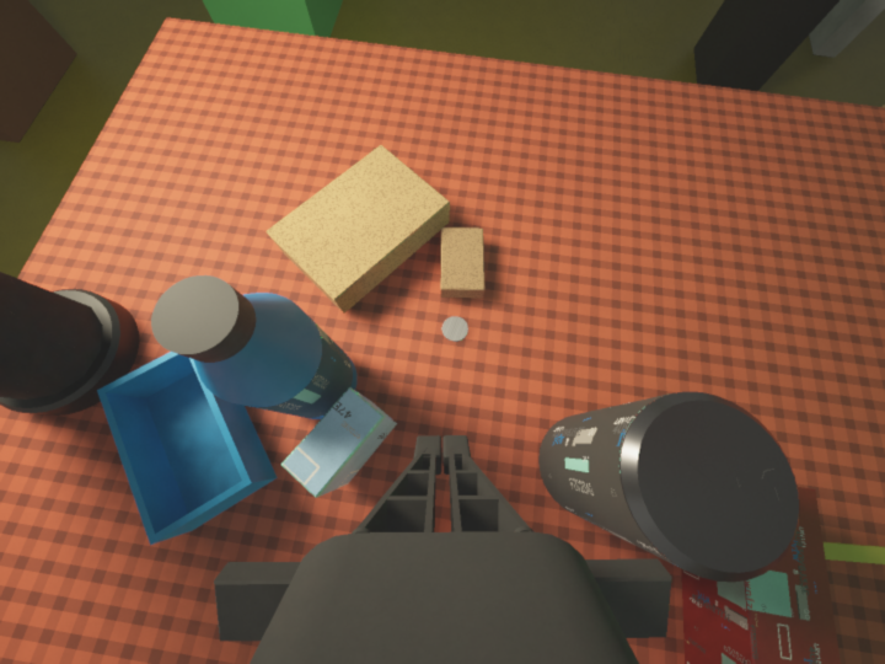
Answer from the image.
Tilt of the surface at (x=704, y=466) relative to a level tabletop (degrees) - 0°
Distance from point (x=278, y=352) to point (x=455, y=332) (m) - 0.144 metres
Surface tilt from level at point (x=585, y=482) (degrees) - 90°
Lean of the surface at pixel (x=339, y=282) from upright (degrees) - 90°
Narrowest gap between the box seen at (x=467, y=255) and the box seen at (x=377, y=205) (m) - 0.006 metres
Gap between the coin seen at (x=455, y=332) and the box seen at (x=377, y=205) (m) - 0.060 metres
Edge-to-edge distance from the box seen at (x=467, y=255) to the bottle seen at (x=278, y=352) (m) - 0.083 metres
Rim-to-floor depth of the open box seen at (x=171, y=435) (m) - 0.031 metres
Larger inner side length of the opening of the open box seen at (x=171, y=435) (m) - 0.093 metres
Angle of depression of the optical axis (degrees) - 72°
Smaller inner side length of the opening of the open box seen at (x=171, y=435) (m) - 0.051 metres
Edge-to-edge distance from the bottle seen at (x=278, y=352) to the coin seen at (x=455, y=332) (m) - 0.070 metres
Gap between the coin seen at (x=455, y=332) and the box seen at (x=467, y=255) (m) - 0.016 metres
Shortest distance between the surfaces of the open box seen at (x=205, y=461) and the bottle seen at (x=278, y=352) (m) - 0.026 metres
